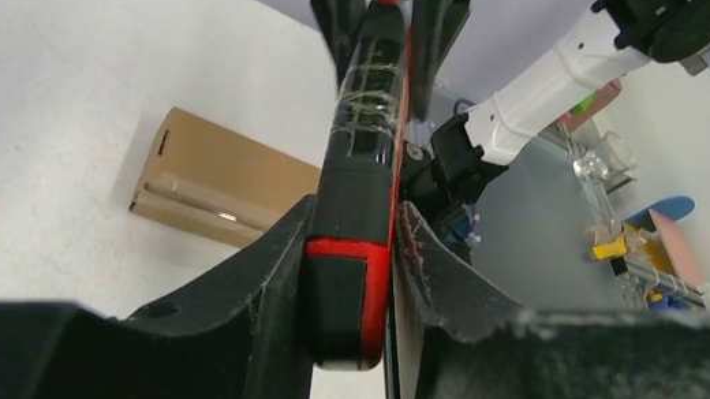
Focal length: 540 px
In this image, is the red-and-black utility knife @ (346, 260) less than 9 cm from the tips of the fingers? yep
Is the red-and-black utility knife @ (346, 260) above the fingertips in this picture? nope
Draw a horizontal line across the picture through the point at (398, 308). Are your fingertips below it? nope
